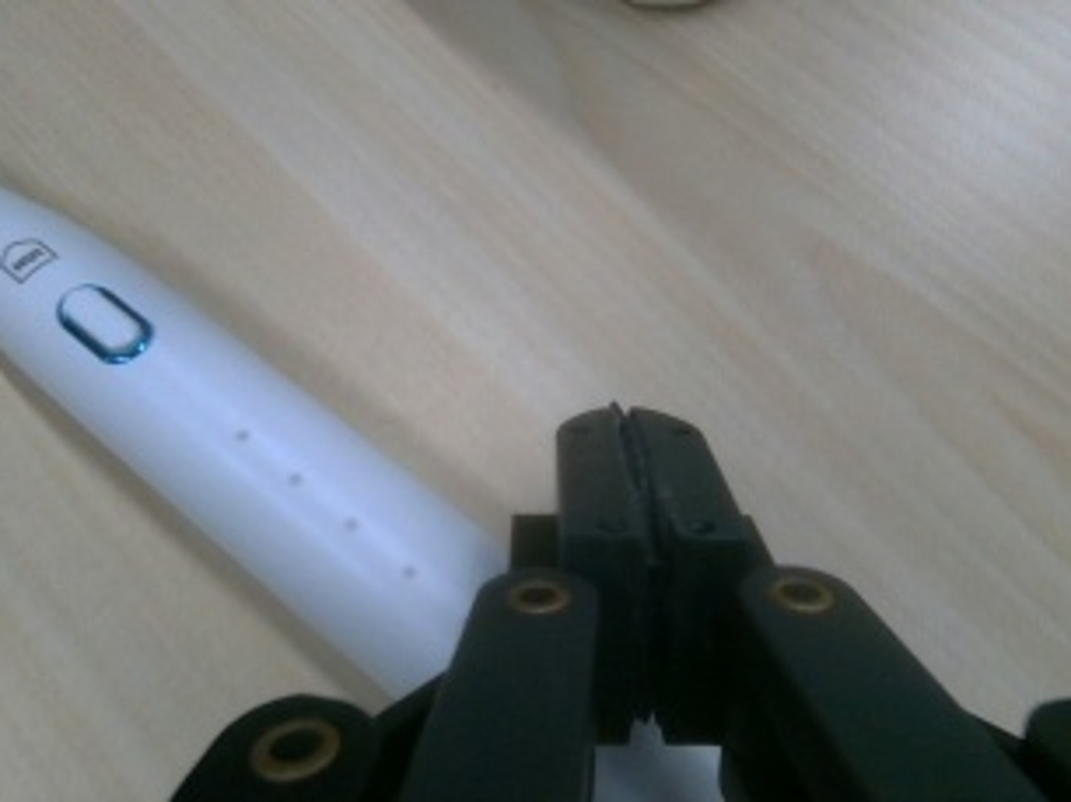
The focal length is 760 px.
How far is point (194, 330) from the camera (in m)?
0.129
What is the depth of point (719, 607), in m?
0.076
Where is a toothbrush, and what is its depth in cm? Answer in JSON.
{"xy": [358, 548], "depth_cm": 9.2}
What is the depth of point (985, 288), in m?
0.150
